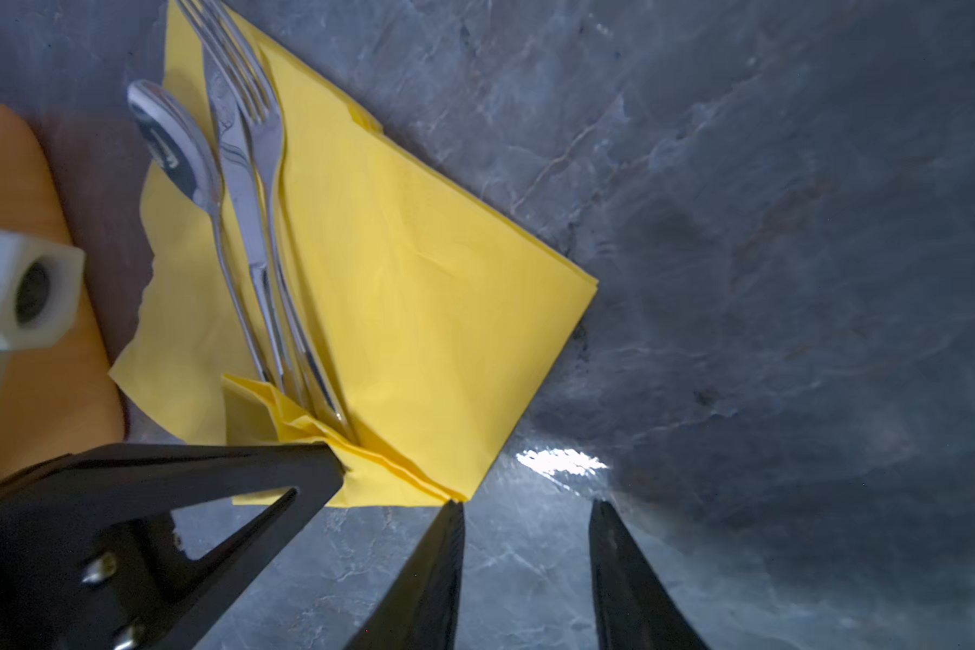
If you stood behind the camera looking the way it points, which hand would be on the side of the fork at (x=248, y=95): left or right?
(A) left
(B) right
A

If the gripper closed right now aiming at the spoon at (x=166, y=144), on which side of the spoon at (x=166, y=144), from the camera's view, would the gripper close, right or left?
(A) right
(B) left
A

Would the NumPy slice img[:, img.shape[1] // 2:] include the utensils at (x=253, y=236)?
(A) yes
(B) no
B

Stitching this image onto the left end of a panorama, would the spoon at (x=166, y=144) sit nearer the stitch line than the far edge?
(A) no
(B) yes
A

